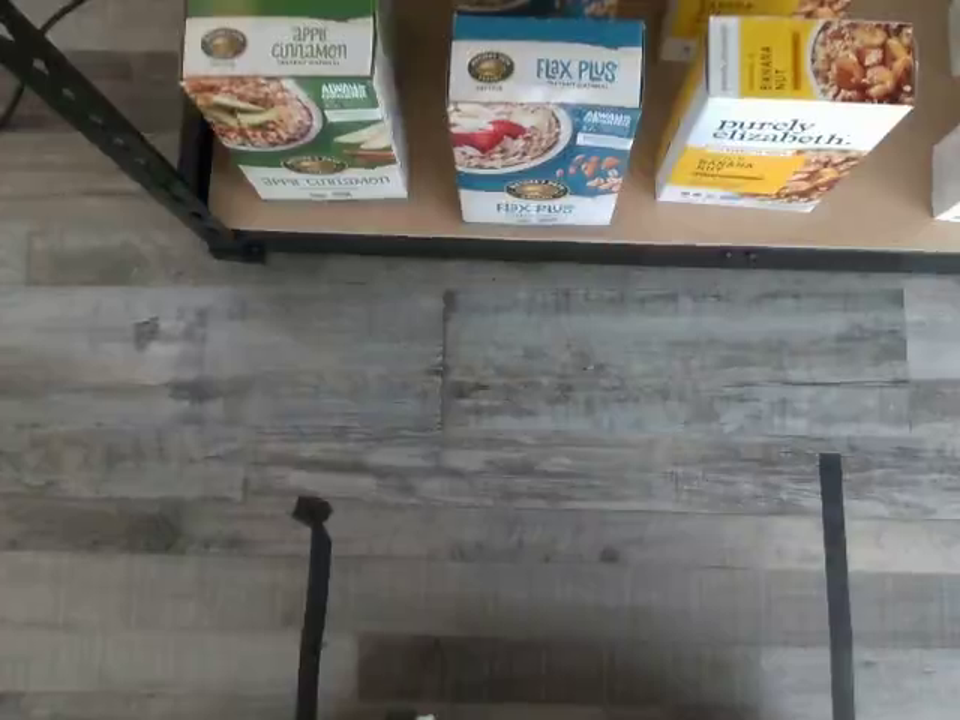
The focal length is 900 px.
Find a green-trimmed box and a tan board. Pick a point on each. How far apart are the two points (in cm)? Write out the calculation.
Green-trimmed box: pixel (293, 105), depth ≈ 60.6 cm
Tan board: pixel (840, 225), depth ≈ 76.7 cm
Gap across the image ≈ 43.0 cm
Depth gap = 76.7 − 60.6 = 16.1 cm
Total distance = √(gap across the image² + depth gap²) = √(43.0² + 16.1²) = 45.9 cm
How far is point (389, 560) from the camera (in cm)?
81.2
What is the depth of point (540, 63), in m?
0.576
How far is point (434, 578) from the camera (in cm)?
80.8
